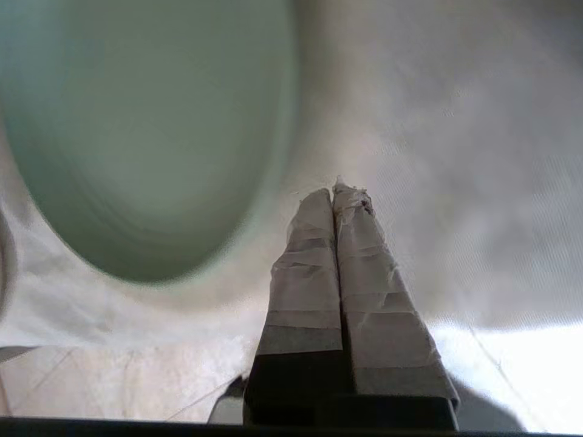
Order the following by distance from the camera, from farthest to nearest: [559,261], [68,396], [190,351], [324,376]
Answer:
[68,396] → [190,351] → [559,261] → [324,376]

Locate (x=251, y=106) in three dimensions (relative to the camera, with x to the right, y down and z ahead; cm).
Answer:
(-1.5, -4.3, 15.1)

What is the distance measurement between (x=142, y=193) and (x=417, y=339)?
0.165 meters

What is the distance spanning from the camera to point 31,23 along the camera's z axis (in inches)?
7.97

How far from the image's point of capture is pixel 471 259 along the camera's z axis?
0.131 metres

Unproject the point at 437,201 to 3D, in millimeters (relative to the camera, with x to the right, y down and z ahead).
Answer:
(48, -5, 127)

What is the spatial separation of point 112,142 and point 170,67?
58 mm

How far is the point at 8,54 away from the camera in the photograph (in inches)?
8.28

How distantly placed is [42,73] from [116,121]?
5.6 cm

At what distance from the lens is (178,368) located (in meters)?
0.983

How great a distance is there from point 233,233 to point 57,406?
1.607 m

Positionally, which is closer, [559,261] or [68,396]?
[559,261]

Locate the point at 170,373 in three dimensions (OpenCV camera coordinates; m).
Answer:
(-0.310, 0.399, 1.005)

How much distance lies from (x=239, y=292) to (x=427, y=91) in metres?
0.117

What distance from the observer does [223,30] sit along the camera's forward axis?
0.151 metres

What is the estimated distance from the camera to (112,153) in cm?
20.7

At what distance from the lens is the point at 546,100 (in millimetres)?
102

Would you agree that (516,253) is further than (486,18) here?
Yes

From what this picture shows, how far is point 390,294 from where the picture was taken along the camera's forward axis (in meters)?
0.086

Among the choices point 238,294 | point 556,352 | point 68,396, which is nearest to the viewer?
point 556,352

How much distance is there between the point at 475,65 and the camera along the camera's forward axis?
0.352ft

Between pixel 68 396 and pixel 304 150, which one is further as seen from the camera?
pixel 68 396

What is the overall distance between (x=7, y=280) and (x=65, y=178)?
0.400 ft
